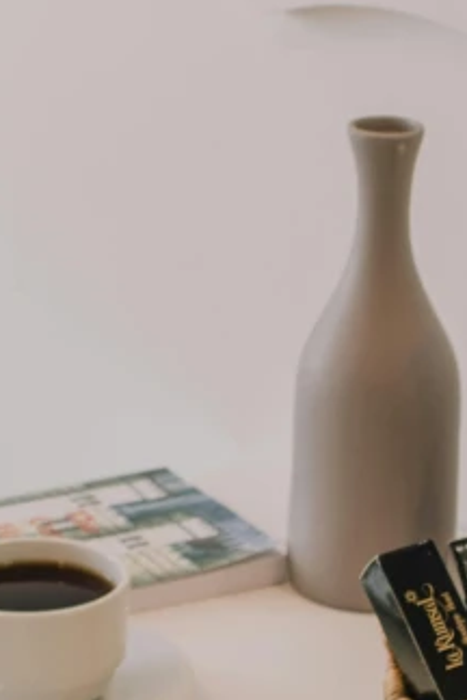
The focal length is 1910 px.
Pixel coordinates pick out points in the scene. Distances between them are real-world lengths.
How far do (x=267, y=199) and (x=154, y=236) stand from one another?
11 centimetres

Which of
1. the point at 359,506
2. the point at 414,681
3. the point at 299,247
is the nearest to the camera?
the point at 414,681

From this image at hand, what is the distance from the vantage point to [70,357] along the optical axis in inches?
57.4

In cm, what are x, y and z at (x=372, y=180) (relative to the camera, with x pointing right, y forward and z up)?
(8, 103, 9)

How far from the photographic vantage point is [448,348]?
1.05m

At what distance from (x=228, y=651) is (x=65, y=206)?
51 centimetres

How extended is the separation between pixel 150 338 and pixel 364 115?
0.87 feet

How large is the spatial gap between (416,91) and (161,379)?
0.33m

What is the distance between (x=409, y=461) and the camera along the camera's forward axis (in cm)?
104

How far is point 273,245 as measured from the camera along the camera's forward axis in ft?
4.28

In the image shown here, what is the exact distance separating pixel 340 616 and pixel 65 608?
20 centimetres

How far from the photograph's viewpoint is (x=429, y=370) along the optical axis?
1036 mm

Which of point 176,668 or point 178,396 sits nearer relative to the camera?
point 176,668

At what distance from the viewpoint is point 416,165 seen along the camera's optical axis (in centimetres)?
113

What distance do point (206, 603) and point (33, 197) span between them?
18.8 inches

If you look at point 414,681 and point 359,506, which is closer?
point 414,681

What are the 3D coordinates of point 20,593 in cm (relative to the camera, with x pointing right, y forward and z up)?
(-11, 94, -12)

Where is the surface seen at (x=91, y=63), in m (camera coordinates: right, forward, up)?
(-0.10, 1.38, 0.21)

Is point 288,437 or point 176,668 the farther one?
point 288,437

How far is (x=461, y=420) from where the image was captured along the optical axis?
1.18 metres

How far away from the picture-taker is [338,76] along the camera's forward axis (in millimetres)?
1229

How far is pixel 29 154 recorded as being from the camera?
144 centimetres

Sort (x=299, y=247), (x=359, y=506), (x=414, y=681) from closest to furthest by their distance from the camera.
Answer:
(x=414, y=681), (x=359, y=506), (x=299, y=247)
